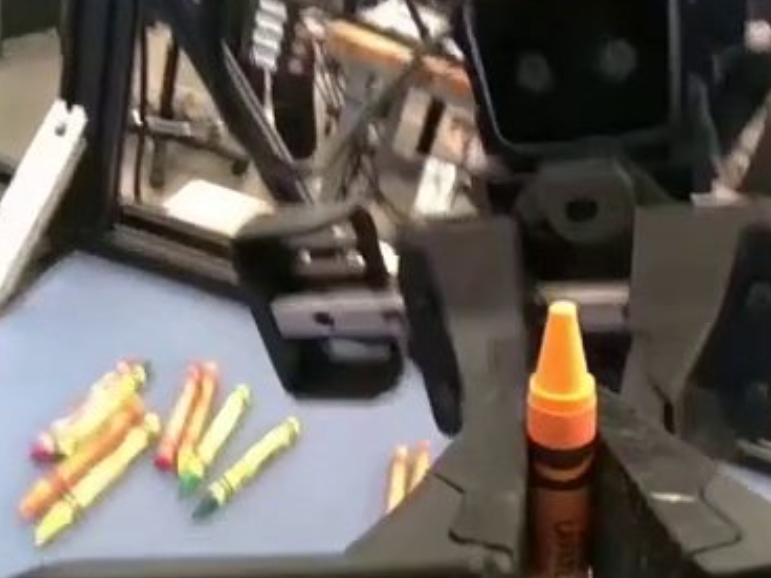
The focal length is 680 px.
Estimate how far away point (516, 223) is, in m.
0.15
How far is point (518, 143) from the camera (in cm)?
17.1
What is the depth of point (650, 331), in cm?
13.3
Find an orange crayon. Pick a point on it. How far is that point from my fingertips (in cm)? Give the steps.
Where the fingertips would meet: at (542, 424), depth ≈ 10.9 cm
Orange crayon: at (53, 484), depth ≈ 32.5 cm
Forward = object depth − fingertip depth = 32.5 − 10.9 = 21.6 cm
Right of the fingertips ≈ -21.5 cm
Down from the fingertips ≈ 6.7 cm
Distance = √(forward² + right² + down²) = √(21.6² + (-21.5)² + 6.7²) = 31.2 cm
